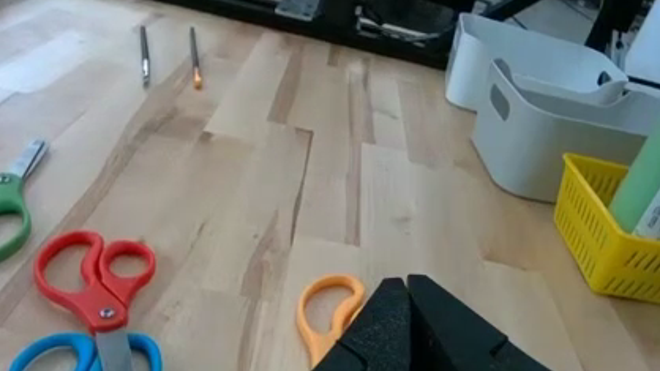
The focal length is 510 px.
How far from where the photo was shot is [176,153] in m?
0.38

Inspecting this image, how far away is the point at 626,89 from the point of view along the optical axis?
56.6 cm

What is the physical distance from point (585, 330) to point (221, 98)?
1.170 ft

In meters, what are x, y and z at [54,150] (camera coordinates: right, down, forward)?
(-0.186, -0.023, 0.356)

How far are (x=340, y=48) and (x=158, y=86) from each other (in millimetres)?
294

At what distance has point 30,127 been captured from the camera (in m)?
0.37

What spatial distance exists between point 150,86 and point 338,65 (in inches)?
9.66

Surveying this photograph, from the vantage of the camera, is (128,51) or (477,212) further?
(128,51)

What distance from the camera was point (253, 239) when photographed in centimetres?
31.5

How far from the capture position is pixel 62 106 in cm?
40.9

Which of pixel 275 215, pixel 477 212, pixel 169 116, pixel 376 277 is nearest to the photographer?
pixel 376 277

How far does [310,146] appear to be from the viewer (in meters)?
0.44

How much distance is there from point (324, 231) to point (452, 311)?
25.5cm

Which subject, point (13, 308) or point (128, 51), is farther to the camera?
point (128, 51)

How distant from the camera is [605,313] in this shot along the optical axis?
32.4cm

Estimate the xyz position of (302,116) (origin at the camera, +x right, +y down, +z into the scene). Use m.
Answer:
(-0.025, -0.065, 0.486)

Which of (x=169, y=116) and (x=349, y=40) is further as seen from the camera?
(x=349, y=40)

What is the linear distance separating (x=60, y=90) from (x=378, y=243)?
0.29 metres

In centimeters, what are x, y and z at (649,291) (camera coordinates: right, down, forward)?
(21.6, 7.1, 33.0)

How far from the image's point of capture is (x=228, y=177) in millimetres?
369

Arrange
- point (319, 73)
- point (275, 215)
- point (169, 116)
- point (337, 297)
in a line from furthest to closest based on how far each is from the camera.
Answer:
point (319, 73)
point (169, 116)
point (275, 215)
point (337, 297)

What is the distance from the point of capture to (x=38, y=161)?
0.34 metres

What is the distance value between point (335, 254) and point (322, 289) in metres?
0.04
